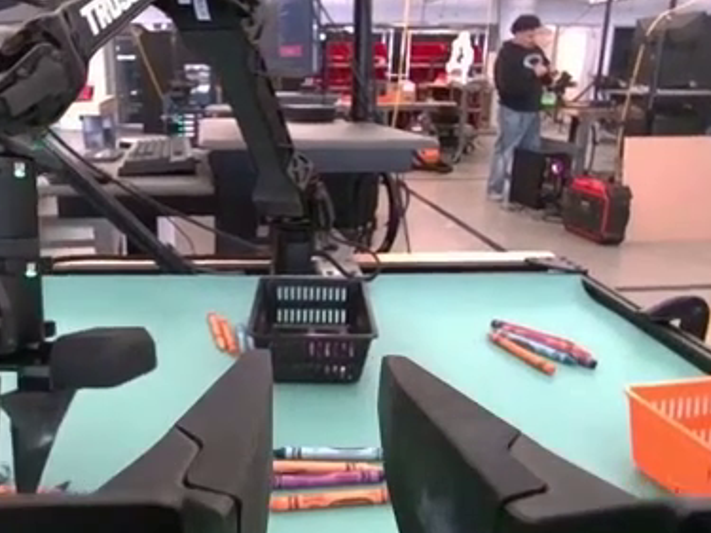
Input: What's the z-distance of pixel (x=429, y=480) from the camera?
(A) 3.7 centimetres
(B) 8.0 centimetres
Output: (B)
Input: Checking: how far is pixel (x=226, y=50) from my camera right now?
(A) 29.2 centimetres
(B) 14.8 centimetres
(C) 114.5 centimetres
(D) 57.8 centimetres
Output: (D)
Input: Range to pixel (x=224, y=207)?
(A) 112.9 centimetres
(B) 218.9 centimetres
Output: (A)
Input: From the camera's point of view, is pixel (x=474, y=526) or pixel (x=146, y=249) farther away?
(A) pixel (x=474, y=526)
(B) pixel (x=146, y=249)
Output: (B)
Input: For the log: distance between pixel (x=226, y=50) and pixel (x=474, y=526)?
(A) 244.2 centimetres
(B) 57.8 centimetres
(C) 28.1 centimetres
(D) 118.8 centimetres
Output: (B)
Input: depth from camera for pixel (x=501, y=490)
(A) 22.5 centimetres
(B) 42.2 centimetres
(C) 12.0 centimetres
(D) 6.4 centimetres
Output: (D)
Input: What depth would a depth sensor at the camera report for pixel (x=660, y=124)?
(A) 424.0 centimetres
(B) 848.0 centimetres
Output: (A)
